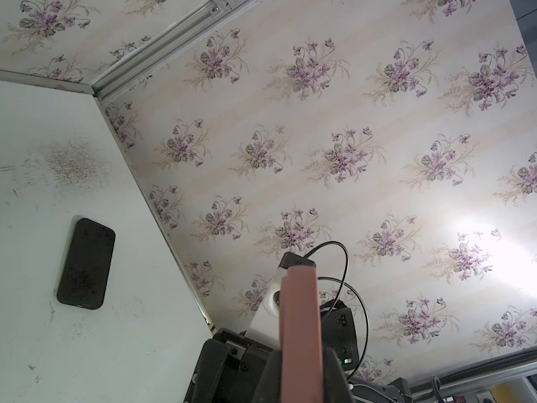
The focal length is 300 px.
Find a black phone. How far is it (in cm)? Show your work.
Location: (81, 291)
Endpoints: (77, 306), (99, 224)
Size in the image = √((99 − 77)² + (306 − 224)²) = 85 px
Real size ≈ 14.7 cm
Distance = focal length × real size / size in the image = 300 × 14.7 / 85 = 51.9 cm
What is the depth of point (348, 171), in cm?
75.4
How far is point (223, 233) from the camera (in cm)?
83.1
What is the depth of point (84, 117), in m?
0.669
